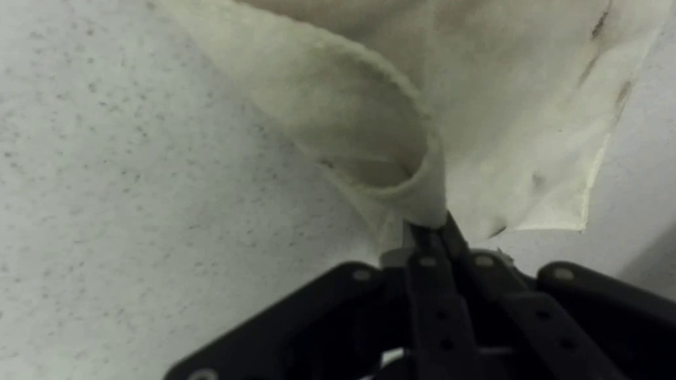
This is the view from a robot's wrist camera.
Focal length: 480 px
shallower of the stained cream towel near (505,106) and the desk near (80,217): desk
the stained cream towel near (505,106)–the desk near (80,217) distance (metres): 0.200
sensor-to-surface at (36,72) distance (metres): 0.141
the surface at (70,0) depth from viewpoint (metres): 0.135
the surface at (663,233) camera range (metres): 0.459
the surface at (307,84) depth from viewpoint (metres): 0.161
nearer to lens (the surface at (277,151) / the surface at (592,53)): surface at (277,151)
the surface at (11,270) observed depth (metres): 0.172
